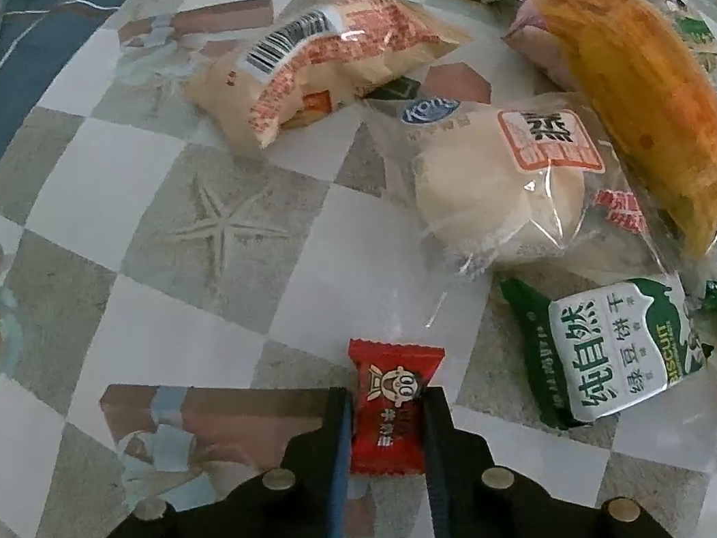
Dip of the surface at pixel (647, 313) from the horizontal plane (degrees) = 6
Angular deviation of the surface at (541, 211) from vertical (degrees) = 48
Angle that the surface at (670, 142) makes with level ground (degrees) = 75
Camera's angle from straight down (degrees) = 18
